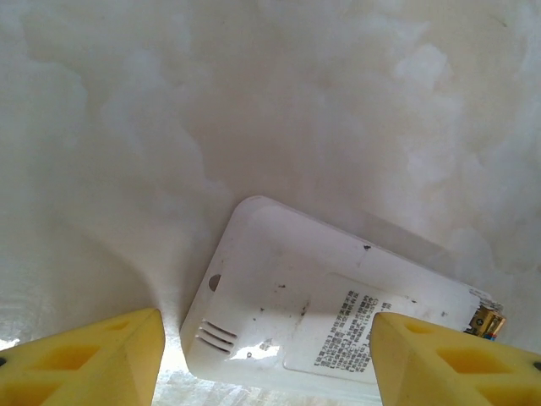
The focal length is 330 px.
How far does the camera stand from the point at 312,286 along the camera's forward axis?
9.4 centimetres

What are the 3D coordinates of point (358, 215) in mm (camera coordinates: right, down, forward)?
(33, 3, 116)

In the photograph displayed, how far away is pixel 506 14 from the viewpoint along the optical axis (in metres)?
0.121

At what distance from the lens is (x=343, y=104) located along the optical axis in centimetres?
10.5

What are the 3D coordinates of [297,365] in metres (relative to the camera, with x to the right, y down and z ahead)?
(0.010, 0.047, 0.097)

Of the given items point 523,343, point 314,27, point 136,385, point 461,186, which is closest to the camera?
point 136,385

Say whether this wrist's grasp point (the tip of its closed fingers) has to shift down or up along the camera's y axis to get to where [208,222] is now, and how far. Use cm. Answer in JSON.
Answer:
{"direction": "up", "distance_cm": 3.0}

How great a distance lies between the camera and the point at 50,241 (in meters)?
0.083

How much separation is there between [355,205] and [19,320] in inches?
4.07

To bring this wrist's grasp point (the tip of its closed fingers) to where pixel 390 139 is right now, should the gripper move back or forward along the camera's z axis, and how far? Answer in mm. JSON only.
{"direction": "forward", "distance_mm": 20}

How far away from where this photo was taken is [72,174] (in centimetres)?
8.2

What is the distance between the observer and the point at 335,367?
10.2 cm

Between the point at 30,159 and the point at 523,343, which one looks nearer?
the point at 30,159

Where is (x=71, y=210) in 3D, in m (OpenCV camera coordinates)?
(-0.049, 0.001, 0.084)

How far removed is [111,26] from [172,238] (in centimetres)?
5.5

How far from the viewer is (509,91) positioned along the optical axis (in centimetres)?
13.0

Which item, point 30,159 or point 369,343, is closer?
point 30,159

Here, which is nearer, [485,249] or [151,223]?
[151,223]

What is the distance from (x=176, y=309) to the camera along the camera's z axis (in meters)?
0.099

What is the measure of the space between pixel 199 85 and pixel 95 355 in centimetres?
6.8

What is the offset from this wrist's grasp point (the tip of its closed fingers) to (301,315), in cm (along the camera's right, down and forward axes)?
(1.0, -0.3, 0.1)

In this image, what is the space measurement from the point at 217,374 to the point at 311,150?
0.071 metres

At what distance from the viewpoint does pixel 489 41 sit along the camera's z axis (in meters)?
0.121

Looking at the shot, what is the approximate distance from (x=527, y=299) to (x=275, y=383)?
146 millimetres

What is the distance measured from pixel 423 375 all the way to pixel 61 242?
0.292 ft

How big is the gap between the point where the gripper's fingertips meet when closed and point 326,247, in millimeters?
28

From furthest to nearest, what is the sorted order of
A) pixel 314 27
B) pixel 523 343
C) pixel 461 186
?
pixel 523 343 > pixel 461 186 > pixel 314 27
